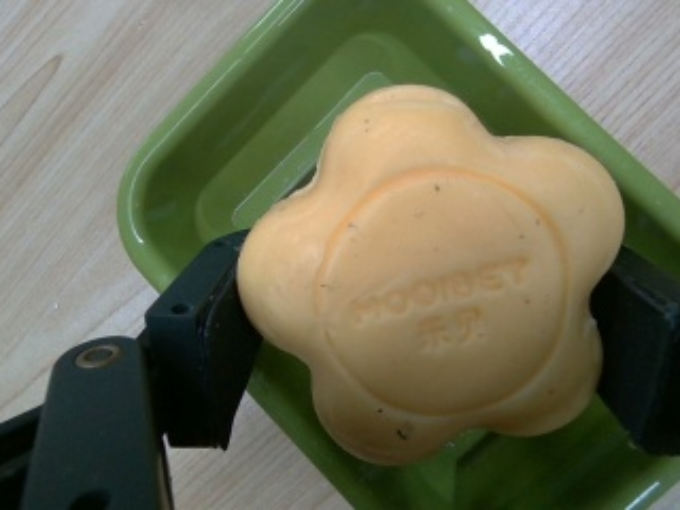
Prompt: Give the pixel coordinates of the orange flower-shaped soap.
Response: (434, 277)

Prompt: Find a green soap dish. Give the pixel, then the depth in cm.
Response: (168, 160), 10 cm

